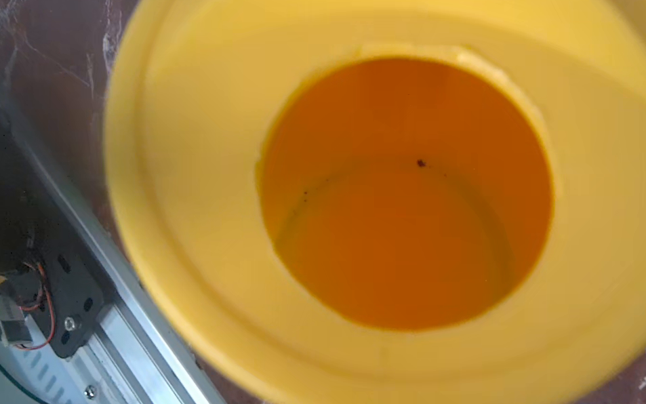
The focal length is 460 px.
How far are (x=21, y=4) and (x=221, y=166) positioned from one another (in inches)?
15.78

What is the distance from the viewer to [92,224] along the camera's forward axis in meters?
0.35

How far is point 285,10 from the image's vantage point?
0.07m

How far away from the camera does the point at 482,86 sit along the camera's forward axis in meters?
0.07

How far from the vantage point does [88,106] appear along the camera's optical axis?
1.144ft

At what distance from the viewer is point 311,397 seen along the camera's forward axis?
55mm

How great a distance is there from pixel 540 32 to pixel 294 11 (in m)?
0.04

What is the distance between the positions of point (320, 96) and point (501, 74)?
28 millimetres

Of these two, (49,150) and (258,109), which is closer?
(258,109)

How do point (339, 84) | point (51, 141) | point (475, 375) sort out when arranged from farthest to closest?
point (51, 141) > point (339, 84) > point (475, 375)

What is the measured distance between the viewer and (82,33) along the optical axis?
34.9 centimetres

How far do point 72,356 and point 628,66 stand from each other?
0.40 m

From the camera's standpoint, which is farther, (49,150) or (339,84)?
(49,150)

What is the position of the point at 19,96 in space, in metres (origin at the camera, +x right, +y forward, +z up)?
(-0.235, 0.380, 0.076)

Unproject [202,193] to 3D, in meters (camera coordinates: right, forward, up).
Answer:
(-0.017, 0.066, 0.001)

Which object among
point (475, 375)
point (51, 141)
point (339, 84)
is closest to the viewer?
point (475, 375)

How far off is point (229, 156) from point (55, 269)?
340 millimetres

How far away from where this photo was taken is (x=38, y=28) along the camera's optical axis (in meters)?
0.37

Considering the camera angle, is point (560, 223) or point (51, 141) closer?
point (560, 223)

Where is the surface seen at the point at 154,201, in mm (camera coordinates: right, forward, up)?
(-23, 66, 0)

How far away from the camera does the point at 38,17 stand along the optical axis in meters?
0.37

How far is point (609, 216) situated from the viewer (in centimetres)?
5.8
